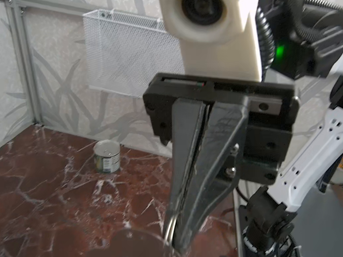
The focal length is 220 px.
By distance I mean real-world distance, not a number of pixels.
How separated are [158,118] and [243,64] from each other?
0.222 feet

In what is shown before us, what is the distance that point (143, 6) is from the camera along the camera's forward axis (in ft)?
2.10

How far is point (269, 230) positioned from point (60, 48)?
758 mm

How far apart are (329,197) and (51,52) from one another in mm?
995

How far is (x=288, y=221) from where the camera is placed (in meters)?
0.43

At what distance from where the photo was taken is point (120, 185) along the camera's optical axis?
24.28 inches

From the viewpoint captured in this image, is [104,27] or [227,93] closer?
[227,93]

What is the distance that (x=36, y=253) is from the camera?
43.9 centimetres

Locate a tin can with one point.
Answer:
[107,156]

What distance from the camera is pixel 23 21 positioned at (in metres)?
0.70

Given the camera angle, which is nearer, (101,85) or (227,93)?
(227,93)

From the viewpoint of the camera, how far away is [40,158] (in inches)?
25.77

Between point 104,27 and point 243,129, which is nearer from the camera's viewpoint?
point 243,129

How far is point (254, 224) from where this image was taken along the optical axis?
1.580 feet

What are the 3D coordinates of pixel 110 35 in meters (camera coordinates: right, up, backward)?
(-0.171, 0.245, -0.648)

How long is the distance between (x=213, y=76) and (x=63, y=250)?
1.542ft

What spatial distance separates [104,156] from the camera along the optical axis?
2.027 feet

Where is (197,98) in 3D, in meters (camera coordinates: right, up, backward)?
(0.017, 0.017, -0.143)
